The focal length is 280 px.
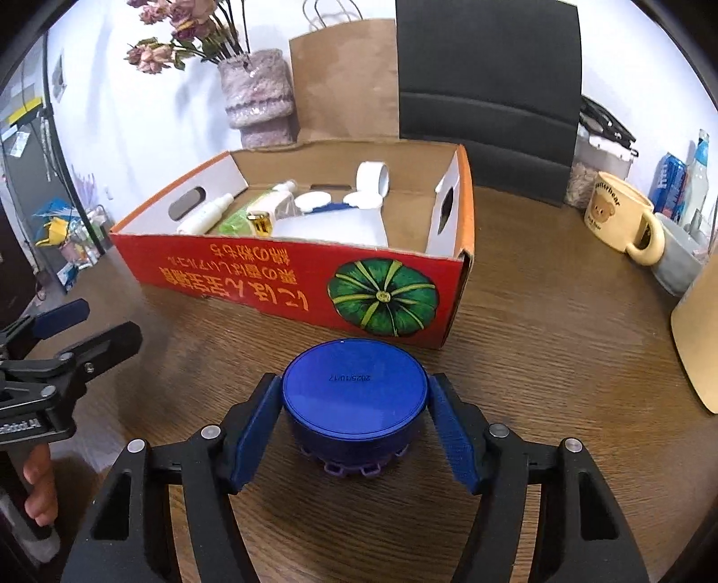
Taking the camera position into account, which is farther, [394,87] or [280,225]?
[394,87]

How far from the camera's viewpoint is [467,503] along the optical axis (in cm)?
9.8

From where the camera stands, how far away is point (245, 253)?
147mm

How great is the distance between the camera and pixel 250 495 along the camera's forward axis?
10.7 centimetres

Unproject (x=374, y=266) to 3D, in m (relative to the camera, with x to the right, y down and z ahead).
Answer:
(0.009, -0.017, 0.126)

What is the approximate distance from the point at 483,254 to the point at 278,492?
0.24 m

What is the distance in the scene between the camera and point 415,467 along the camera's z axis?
0.378 feet

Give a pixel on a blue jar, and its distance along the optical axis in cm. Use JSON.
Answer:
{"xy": [354, 388], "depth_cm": 11.3}

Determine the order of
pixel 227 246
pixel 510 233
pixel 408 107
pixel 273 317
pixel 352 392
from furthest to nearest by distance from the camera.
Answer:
pixel 408 107, pixel 510 233, pixel 273 317, pixel 227 246, pixel 352 392

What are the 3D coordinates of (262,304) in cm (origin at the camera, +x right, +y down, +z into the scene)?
(-6.3, 0.0, 18.2)

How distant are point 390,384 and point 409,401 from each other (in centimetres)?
1.2

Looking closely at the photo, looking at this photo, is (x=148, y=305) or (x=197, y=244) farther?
(x=148, y=305)

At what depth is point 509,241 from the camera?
0.785ft

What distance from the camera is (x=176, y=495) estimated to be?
10.2 cm

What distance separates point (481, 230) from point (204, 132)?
0.72 metres

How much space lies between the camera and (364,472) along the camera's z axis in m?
0.11

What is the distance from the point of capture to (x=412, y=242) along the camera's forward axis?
9.42 inches

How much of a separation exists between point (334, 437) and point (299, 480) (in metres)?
0.05
